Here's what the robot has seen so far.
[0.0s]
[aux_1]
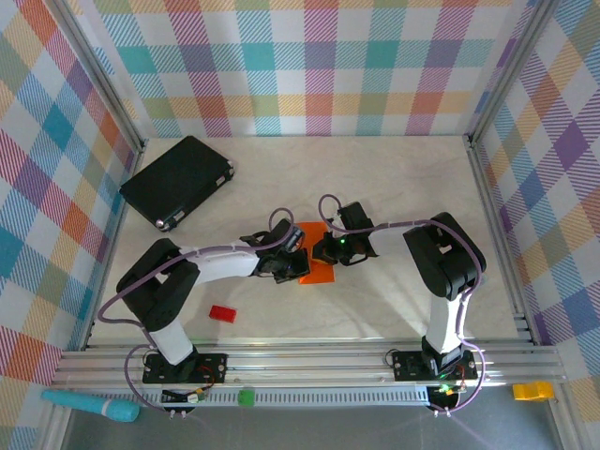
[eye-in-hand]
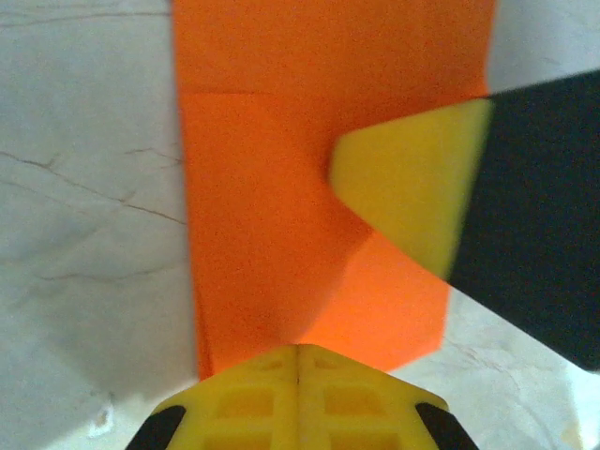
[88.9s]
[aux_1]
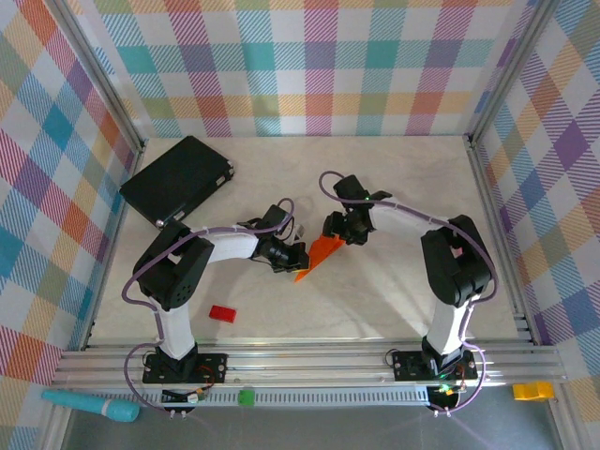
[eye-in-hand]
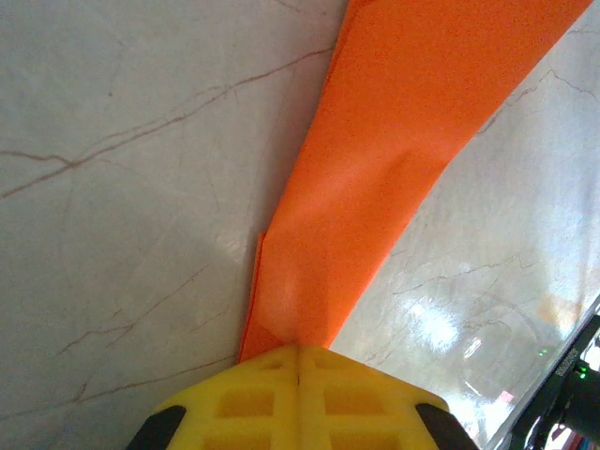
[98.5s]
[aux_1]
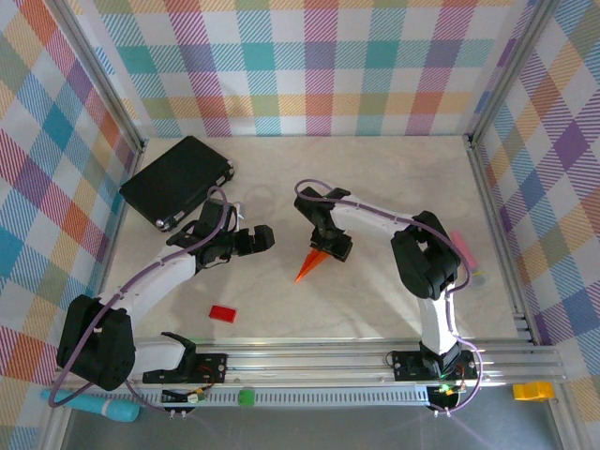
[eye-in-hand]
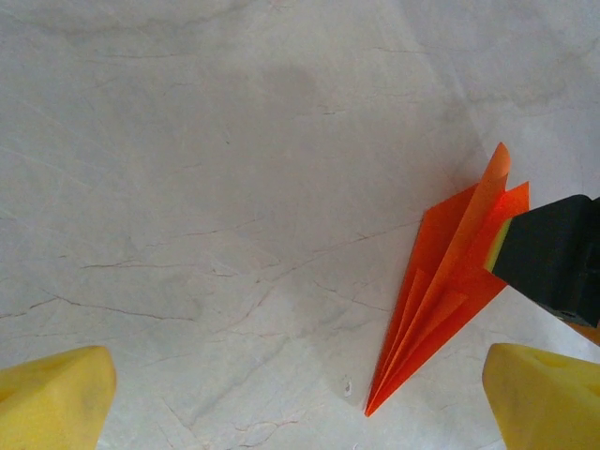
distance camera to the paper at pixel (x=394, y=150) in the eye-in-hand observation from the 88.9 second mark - 3.5 inches
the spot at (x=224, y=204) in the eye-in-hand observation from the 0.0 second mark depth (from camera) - 3.4 inches
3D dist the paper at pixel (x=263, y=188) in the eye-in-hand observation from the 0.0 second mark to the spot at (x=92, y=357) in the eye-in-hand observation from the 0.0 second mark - 2.2 inches
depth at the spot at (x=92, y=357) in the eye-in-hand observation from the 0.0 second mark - 3.2 inches
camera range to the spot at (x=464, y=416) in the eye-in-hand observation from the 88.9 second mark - 8.1 inches
